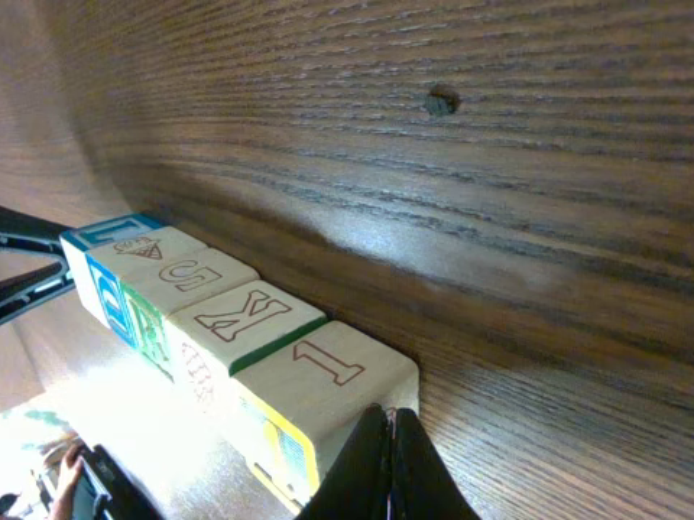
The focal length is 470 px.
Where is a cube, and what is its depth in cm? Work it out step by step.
Position in the image: (203, 273)
Endpoints: (136, 340), (215, 250)
Size in the image = √((215 - 136)² + (340 - 250)²) = 120 px
True size ≈ 3.6 cm
Distance from the camera = focal length × true size / size in the image = 470 × 3.6 / 120 = 14.1 cm
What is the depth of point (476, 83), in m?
0.07
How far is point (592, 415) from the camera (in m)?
0.08
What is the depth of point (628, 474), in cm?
8.0
